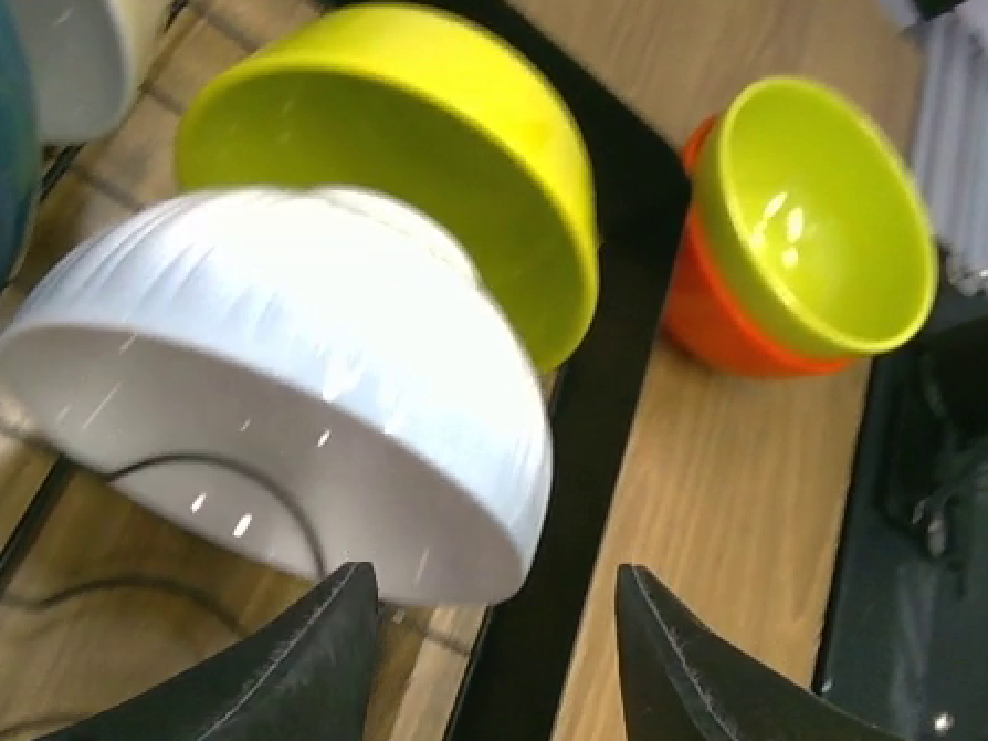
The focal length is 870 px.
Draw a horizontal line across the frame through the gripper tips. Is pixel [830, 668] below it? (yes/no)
Yes.
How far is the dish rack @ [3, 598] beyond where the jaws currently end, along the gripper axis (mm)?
About 32 mm.
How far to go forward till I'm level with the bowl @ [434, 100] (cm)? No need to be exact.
About 9 cm.
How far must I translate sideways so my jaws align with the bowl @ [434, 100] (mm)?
Left by 14 mm.
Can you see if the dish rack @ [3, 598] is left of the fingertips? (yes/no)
Yes.
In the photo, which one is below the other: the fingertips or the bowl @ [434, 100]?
The fingertips.
